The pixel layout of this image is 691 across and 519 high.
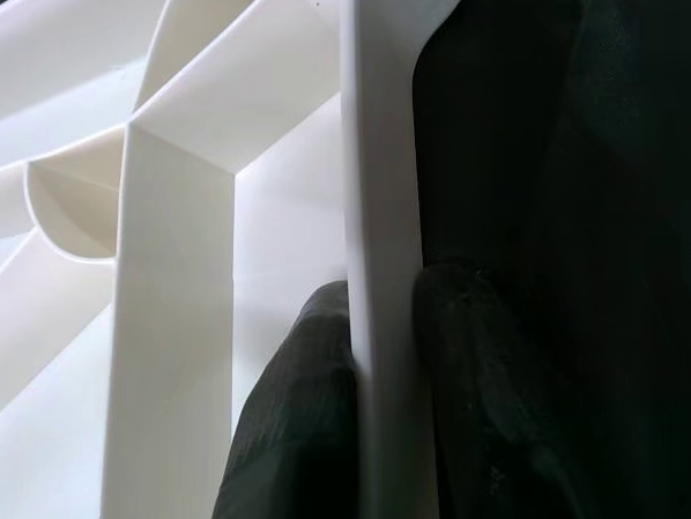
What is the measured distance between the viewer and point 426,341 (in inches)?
3.02

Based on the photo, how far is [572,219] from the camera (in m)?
0.089

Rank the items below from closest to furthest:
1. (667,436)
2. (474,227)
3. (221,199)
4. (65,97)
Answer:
(667,436)
(474,227)
(221,199)
(65,97)

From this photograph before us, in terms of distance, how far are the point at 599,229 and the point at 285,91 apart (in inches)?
3.19

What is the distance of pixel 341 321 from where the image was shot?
7.3 cm

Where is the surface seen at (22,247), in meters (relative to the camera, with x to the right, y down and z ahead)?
(-0.082, -0.003, 0.119)

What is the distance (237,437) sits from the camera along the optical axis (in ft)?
0.203

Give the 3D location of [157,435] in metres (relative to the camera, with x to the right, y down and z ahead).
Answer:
(-0.042, 0.039, 0.104)

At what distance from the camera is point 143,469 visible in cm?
10.0

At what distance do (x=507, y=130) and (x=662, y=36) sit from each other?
0.031m

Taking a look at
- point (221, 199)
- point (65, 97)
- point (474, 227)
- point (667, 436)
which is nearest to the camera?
point (667, 436)

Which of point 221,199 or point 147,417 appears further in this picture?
point 221,199

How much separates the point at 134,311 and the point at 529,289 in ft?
0.282

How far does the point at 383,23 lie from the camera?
0.300 ft

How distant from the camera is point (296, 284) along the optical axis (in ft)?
0.380

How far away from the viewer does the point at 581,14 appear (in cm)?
9.0

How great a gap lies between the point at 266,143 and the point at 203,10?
0.038m

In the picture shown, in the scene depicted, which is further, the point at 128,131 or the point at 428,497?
the point at 128,131

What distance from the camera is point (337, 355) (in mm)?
66

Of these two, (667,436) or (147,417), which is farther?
(147,417)

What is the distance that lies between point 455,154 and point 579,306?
4.2 cm

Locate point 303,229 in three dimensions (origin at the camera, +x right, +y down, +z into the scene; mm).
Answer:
(-11, -8, 118)

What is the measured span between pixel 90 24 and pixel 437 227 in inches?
5.63
